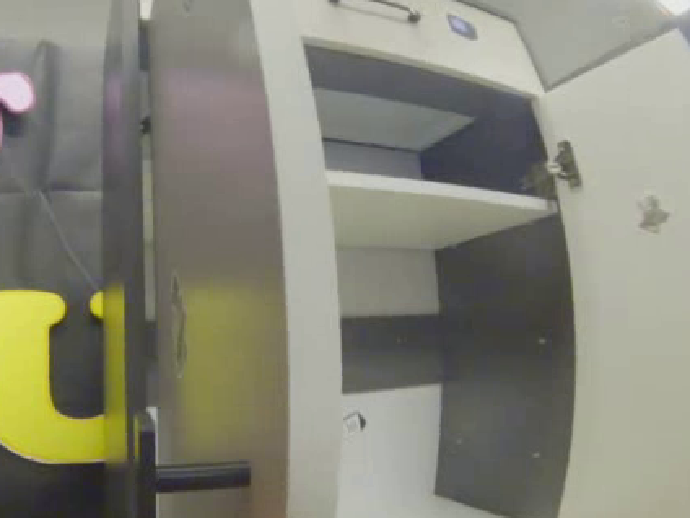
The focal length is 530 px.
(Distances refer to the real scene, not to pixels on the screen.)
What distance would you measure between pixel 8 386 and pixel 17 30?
718 mm

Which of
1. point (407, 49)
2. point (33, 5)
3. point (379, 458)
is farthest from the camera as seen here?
point (33, 5)

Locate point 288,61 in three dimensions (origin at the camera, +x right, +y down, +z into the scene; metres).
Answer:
(-0.008, -0.045, 0.100)

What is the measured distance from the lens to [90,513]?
0.701ft

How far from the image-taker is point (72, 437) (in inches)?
8.63

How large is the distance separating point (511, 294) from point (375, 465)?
0.108 m

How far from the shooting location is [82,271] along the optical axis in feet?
0.802

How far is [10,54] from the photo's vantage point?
0.258 metres

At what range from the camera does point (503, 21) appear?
212 millimetres

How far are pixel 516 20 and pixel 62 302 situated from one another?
0.916 feet

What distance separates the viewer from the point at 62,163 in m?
0.254

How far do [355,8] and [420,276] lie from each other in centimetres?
14.6

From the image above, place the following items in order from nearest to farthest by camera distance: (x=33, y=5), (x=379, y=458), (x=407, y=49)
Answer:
(x=407, y=49) < (x=379, y=458) < (x=33, y=5)

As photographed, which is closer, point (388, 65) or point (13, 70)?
point (388, 65)

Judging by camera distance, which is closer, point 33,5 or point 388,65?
point 388,65

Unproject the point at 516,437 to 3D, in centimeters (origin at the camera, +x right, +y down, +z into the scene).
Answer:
(8.1, 8.2, 20.9)

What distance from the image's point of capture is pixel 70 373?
0.230 metres

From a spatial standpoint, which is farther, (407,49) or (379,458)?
(379,458)

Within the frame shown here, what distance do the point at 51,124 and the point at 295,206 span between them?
0.237 metres

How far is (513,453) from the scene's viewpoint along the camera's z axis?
0.208 m

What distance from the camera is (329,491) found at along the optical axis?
0.296 feet

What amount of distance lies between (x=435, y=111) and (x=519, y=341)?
4.50 inches

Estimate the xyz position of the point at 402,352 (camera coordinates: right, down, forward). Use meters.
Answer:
(0.030, 0.050, 0.250)
